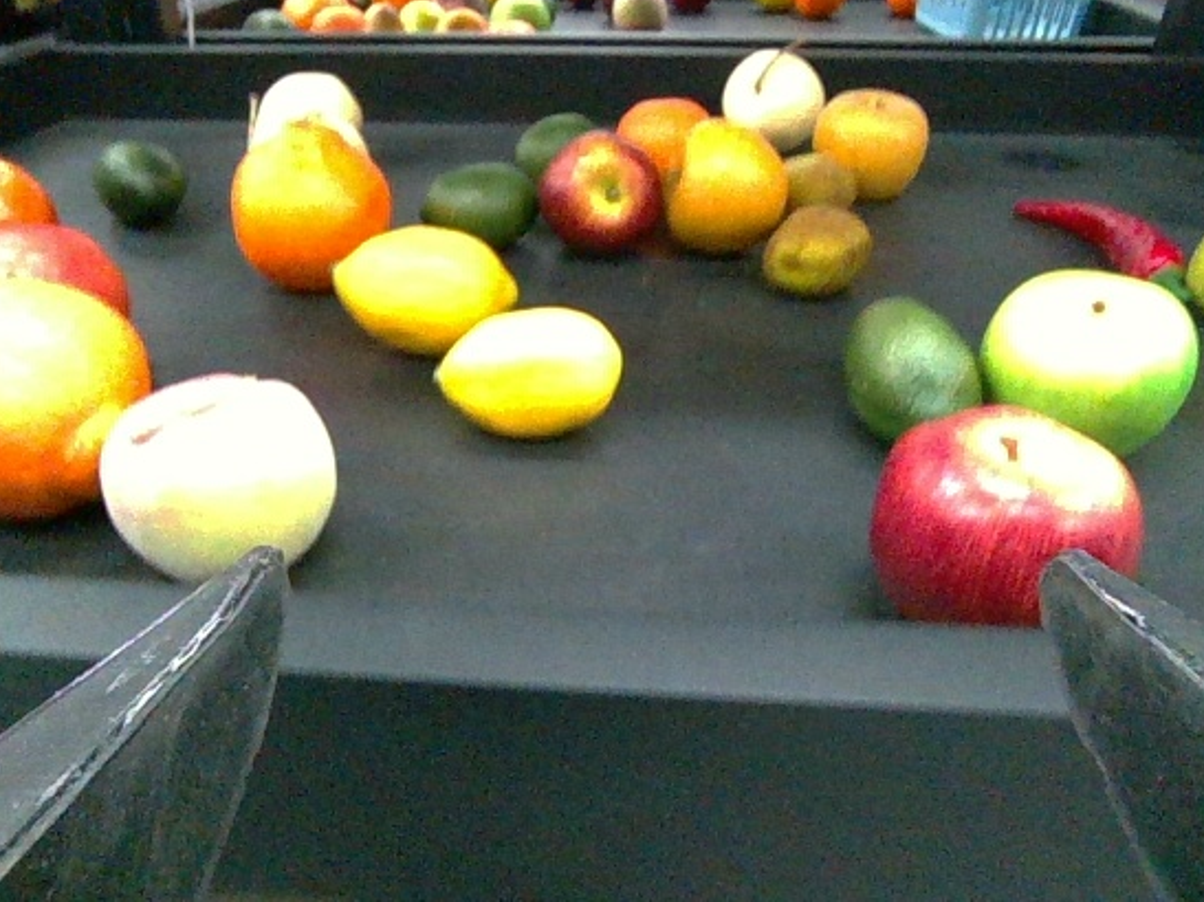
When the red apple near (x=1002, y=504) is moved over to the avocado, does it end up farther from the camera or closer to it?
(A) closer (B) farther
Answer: (B) farther
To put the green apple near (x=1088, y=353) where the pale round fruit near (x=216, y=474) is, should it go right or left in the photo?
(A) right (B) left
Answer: (B) left
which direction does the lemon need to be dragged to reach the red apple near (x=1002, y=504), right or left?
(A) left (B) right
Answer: (B) right
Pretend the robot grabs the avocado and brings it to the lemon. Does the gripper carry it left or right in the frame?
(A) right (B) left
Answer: (B) left
